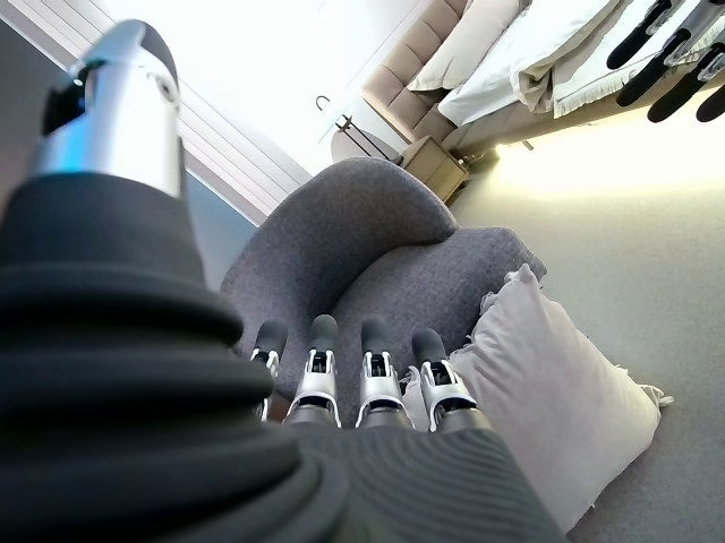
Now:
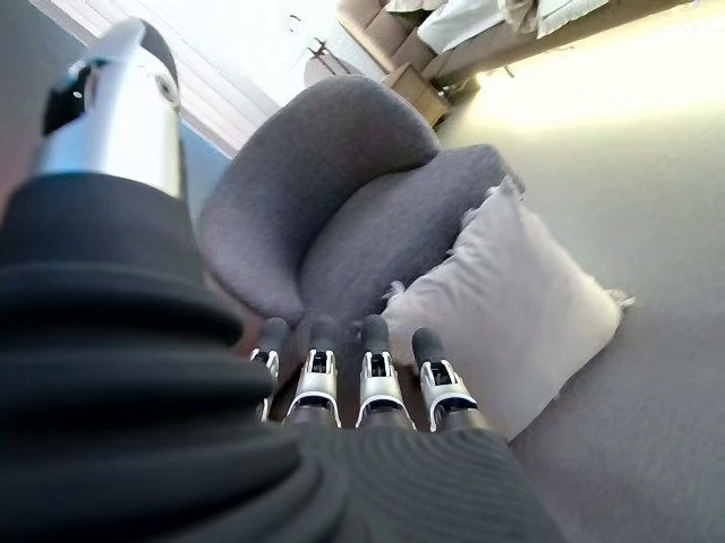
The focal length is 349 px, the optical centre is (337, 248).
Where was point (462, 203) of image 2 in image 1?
[480, 286]
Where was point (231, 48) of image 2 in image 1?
[265, 124]
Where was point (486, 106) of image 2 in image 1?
[506, 176]
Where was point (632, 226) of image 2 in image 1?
[665, 314]
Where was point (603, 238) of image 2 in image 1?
[635, 324]
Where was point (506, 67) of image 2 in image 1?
[525, 141]
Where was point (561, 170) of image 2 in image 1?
[585, 246]
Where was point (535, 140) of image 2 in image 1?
[557, 213]
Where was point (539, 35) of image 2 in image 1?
[555, 115]
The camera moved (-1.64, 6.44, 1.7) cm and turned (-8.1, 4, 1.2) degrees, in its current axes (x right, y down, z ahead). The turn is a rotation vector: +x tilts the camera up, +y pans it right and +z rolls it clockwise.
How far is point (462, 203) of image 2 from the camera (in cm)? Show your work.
Same point in image 1: (480, 286)
Lens distortion: small
With the camera's turn undone = (480, 286) rotated by (8.1, -4, -1.2) degrees = (452, 233)
Disparity in y = 233 - 203 = 30 px
Pixels from centre = 233 - 248 = -15 px
Depth = (focal length · move down - pixels from centre · move ahead) / disparity = (349 · 6.44 - (-15) · 1.7) / 30 = (2247.56 - (-25.5)) / 30 = 2273.06 / 30 = 75.8 cm
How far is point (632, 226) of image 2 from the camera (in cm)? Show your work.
Same point in image 1: (665, 314)
Lens distortion: too large to triangulate
Estimated depth ≈ 82.8 cm
